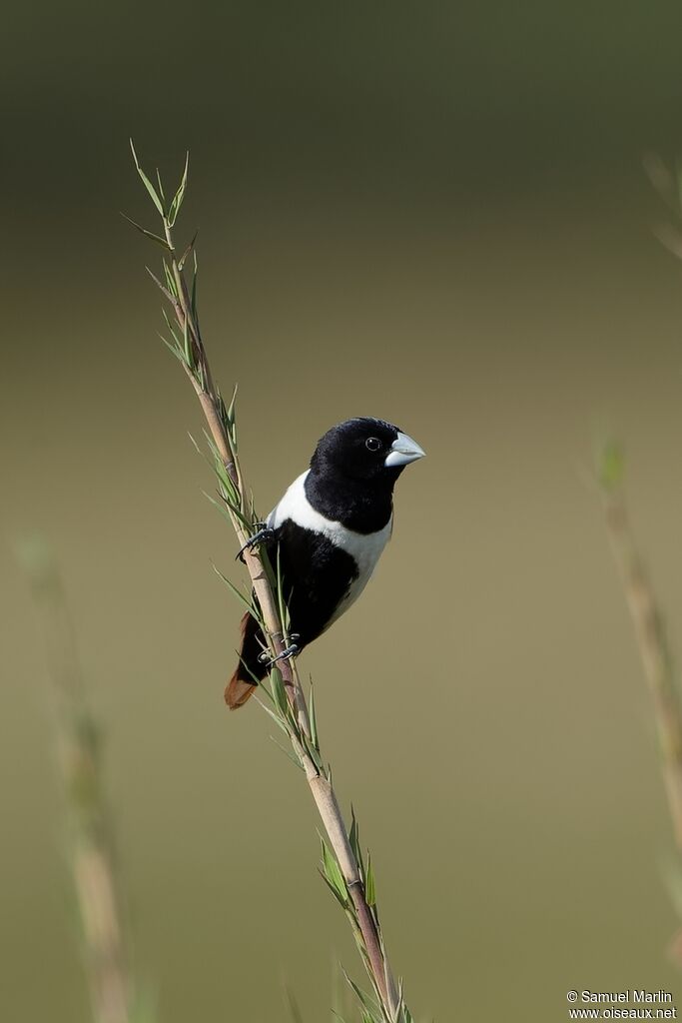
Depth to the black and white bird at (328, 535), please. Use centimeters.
68.2 centimeters

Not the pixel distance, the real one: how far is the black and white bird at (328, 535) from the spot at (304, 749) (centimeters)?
27.8 centimeters

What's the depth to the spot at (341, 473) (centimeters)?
69.7 centimeters

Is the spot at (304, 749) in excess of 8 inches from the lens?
Yes

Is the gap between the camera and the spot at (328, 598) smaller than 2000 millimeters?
Yes

